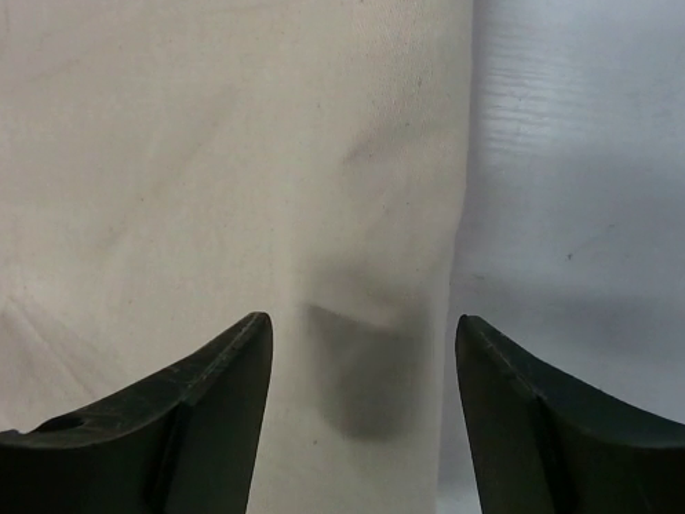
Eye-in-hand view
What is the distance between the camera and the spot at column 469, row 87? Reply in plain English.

Measured from the camera, the spot at column 469, row 87 is 18.2 centimetres away.

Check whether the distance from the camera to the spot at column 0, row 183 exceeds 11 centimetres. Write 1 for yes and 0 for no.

1

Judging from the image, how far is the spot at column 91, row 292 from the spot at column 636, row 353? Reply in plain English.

The spot at column 91, row 292 and the spot at column 636, row 353 sit about 21.3 centimetres from each other.

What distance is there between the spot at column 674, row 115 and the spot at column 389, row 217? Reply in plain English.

The distance from the spot at column 674, row 115 to the spot at column 389, row 217 is 9.9 centimetres.

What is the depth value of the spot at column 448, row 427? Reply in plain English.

The distance from the camera to the spot at column 448, row 427 is 19.7 centimetres.

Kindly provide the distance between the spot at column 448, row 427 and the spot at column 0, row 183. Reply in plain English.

In the real scene, the spot at column 448, row 427 and the spot at column 0, row 183 are separated by 21.8 centimetres, point to point.

